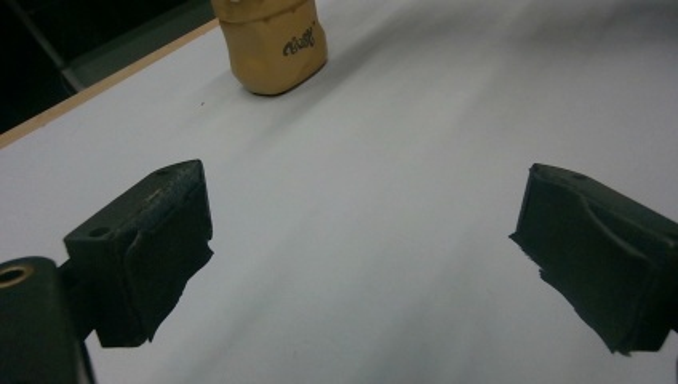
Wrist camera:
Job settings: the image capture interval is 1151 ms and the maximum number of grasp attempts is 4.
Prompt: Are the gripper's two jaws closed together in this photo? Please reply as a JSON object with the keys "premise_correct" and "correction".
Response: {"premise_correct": false, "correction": "The two jaws are open, with a clear gap between them."}

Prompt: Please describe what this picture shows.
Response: Two dark gripper jaws are held open over a pale tabletop, with a yellowish-brown object bearing dark markings standing near the top edge of the view.

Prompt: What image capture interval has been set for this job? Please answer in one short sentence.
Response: The image capture interval is set to 1151 ms.

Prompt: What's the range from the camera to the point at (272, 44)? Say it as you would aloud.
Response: Twenty-six centimetres.

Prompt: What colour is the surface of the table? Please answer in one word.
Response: White

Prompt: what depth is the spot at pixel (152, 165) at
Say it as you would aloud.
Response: Twenty-five centimetres.

